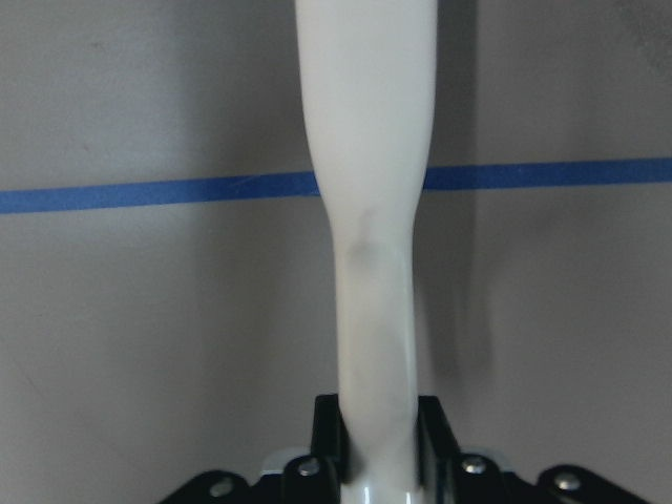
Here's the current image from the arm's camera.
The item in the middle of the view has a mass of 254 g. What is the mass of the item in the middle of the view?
254 g
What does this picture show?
A smooth white object sits between the black jaws of a gripper, above a grey surface with a blue stripe across it.
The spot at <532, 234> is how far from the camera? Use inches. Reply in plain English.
8 inches from the camera.
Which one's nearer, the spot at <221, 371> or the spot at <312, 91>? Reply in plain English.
Looks like the spot at <312, 91>.
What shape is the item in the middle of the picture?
Long and narrow, wider at the top
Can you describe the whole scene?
A pale, smooth object runs from the top of the view down to a black gripper with visible screws at the bottom edge. Behind it is a plain grey surface with soft shadows, crossed from left to right by a blue stripe.
